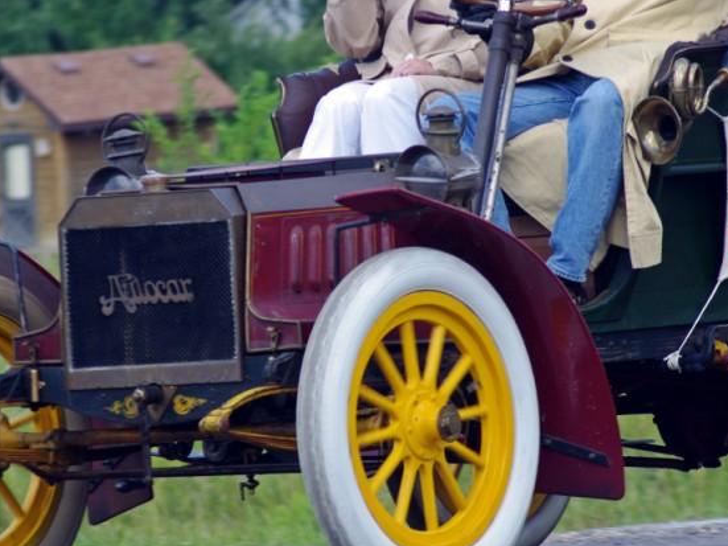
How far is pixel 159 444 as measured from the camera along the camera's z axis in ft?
37.5

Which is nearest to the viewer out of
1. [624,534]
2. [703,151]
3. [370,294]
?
[370,294]

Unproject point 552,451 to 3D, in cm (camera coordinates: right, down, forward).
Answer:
(51, 48, 1156)

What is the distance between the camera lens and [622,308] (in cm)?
1216

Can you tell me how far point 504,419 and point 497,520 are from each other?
0.27 meters

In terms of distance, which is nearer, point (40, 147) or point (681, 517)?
point (681, 517)

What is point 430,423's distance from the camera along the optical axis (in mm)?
10792

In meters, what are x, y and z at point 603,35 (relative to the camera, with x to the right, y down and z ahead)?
(0.71, -0.71, 12.80)

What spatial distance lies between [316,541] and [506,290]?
15.8 ft

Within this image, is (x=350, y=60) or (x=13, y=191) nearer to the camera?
(x=350, y=60)

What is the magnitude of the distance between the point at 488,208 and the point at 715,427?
2.36m

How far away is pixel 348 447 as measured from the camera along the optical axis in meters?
10.2

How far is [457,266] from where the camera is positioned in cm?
1090

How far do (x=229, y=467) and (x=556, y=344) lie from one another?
0.96 meters

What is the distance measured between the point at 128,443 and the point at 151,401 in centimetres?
37

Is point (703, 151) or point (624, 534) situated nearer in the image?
point (703, 151)

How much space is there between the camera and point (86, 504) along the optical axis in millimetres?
12435

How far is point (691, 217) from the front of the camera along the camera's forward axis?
1244 cm

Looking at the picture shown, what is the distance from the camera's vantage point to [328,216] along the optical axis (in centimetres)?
1121

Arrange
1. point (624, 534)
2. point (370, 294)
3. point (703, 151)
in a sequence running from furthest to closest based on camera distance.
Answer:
point (624, 534)
point (703, 151)
point (370, 294)

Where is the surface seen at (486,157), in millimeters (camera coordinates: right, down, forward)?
(331, -309, 11592)

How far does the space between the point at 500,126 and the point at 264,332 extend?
1.17 m

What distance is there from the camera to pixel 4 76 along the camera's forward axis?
7336cm
